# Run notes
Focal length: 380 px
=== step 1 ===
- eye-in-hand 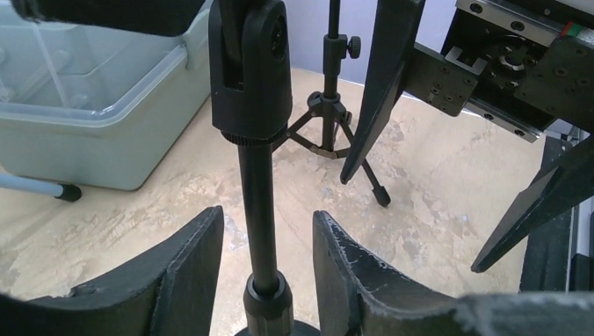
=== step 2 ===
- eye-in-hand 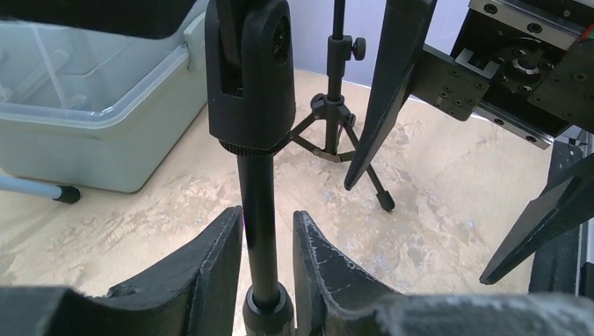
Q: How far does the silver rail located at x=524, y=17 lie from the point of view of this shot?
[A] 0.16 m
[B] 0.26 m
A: A
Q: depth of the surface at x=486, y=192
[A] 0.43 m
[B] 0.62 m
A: A
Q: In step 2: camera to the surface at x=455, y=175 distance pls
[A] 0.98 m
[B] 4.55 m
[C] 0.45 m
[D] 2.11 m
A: C
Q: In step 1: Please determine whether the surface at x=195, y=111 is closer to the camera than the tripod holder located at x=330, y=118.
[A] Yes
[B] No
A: B
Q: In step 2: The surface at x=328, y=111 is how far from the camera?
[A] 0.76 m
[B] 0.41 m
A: B
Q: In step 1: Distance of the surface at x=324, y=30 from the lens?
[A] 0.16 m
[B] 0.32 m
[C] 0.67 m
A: C
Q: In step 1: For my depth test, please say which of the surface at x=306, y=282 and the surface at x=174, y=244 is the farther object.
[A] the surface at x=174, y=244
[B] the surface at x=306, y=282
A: B
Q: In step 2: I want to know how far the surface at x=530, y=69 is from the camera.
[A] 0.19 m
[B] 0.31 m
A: A
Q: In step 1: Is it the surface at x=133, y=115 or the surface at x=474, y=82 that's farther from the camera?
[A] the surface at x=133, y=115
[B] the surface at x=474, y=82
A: A
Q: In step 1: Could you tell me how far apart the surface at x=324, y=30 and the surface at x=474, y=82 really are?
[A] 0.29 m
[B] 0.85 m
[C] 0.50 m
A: C
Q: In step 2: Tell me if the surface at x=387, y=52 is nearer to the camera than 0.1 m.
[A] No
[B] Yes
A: A
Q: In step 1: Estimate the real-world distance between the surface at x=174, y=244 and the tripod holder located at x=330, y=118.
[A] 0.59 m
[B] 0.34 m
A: B
